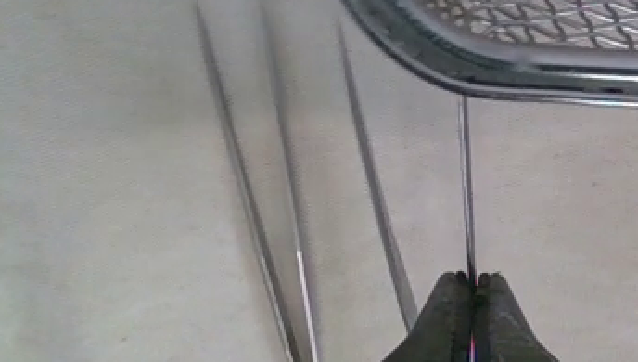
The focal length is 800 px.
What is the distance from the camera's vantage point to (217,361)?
205 mm

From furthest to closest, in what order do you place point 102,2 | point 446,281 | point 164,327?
point 164,327, point 102,2, point 446,281

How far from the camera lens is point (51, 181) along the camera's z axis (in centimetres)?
18.7

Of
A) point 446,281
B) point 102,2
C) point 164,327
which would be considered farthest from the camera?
point 164,327

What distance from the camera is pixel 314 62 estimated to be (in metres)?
0.169

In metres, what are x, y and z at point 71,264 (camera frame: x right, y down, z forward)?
(-0.055, 0.019, 0.196)

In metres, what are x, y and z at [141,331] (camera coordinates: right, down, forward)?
(-0.041, 0.036, 0.203)

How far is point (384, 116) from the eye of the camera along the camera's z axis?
0.566 ft

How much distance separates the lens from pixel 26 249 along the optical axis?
0.196 meters

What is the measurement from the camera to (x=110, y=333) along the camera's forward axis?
20.4 cm

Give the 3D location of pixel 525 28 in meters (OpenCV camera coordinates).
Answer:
(0.028, -0.020, 0.103)

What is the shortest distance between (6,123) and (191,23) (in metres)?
0.046

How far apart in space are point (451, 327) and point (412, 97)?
2.74 inches

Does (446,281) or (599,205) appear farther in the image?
(599,205)

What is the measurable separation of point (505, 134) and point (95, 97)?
0.282 ft

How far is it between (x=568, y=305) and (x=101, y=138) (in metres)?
0.113

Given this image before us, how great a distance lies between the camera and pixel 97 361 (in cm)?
20.8

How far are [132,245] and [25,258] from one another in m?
0.025

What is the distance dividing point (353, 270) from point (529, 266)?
42 millimetres

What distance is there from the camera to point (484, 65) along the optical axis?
95 mm

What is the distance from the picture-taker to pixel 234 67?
0.171 m

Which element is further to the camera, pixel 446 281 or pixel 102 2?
pixel 102 2
